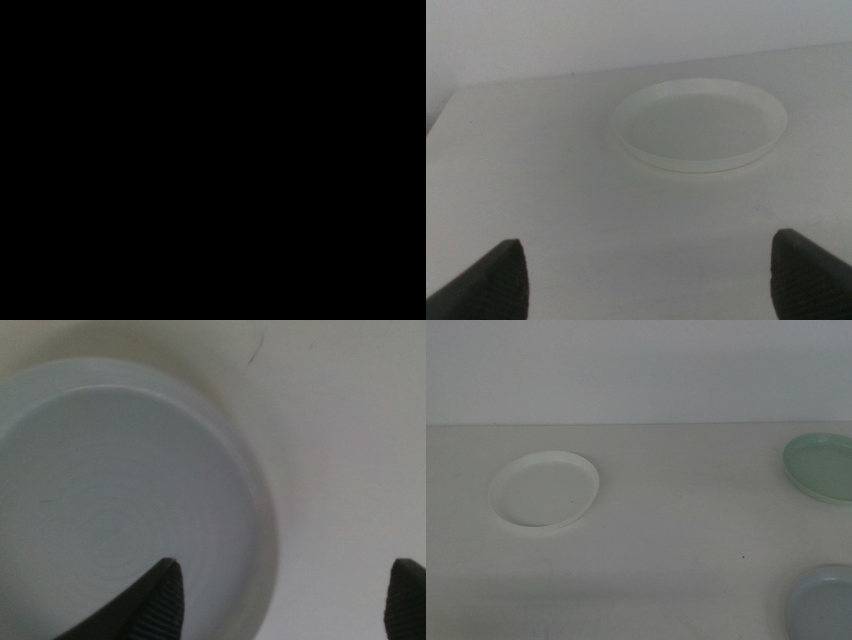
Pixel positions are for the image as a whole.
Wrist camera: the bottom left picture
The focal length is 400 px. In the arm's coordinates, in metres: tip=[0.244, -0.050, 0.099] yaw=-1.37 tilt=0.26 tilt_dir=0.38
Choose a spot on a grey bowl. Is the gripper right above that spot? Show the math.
Grey bowl: at (104, 506)
Where the gripper would land: (282, 528)
Offset right in the image ≈ -0.092 m
Offset up in the image ≈ 0.011 m
Image right, in the arm's axes = (cos(yaw), sin(yaw)) = (cos(-1.37), sin(-1.37)) = (0.199, -0.980)
Image up, in the arm's axes = (-sin(yaw), cos(yaw)) = (0.980, 0.199)
Move = offset right × image right + offset up × image up = -0.092 × (0.199, -0.980) + 0.011 × (0.980, 0.199) = (-0.008, 0.092) m
New position = tip + move = (0.244, -0.050) + (-0.008, 0.092) = (0.236, 0.042) m
Distance to move = √((-0.008)² + 0.092²) = 0.092 m
Lined up (within 0.02 m)? 0.092 ≥ 0.02, so no
